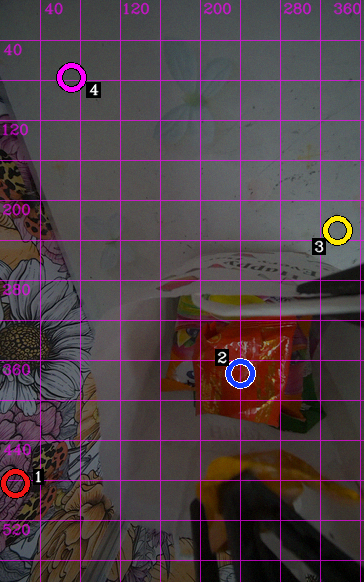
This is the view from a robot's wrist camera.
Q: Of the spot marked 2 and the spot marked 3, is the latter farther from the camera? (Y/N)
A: Y
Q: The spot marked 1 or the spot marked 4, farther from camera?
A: the spot marked 1
